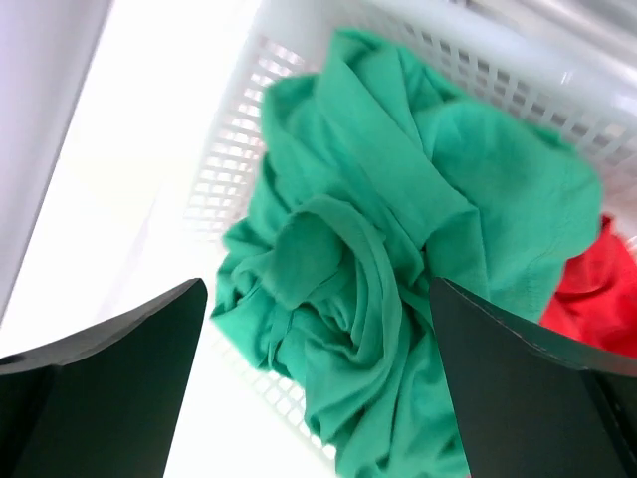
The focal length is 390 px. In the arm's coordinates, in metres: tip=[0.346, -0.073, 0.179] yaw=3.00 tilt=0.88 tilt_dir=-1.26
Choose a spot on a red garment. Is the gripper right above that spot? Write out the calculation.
Red garment: pixel (598, 288)
Going straight down, the gripper lands at: (361, 270)
Offset right in the image ≈ 0.108 m
Offset up in the image ≈ -0.014 m
Image right, in the arm's axes = (cos(yaw), sin(yaw)) = (cos(3.00), sin(3.00)) = (-0.990, 0.141)
Image up, in the arm's axes = (-sin(yaw), cos(yaw)) = (-0.141, -0.990)
Move = offset right × image right + offset up × image up = 0.108 × (-0.990, 0.141) + (-0.014) × (-0.141, -0.990) = (-0.105, 0.029) m
New position = tip + move = (0.346, -0.073) + (-0.105, 0.029) = (0.241, -0.044) m
Length of the move = √((-0.105)² + 0.029²) = 0.109 m
Lined up (within 0.02 m)? 0.109 ≥ 0.02, so no
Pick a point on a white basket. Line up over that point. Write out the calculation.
White basket: pixel (479, 50)
Going straight down, the gripper lands at: (361, 270)
Offset right in the image ≈ 0.047 m
Offset up in the image ≈ 0.104 m
Image right, in the arm's axes = (cos(yaw), sin(yaw)) = (cos(3.00), sin(3.00)) = (-0.990, 0.141)
Image up, in the arm's axes = (-sin(yaw), cos(yaw)) = (-0.141, -0.990)
Move = offset right × image right + offset up × image up = 0.047 × (-0.990, 0.141) + 0.104 × (-0.141, -0.990) = (-0.061, -0.096) m
New position = tip + move = (0.346, -0.073) + (-0.061, -0.096) = (0.285, -0.169) m
Length of the move = √((-0.061)² + (-0.096)²) = 0.114 m
Lined up to begin with (within 0.02 m)? 0.114 ≥ 0.02, so no
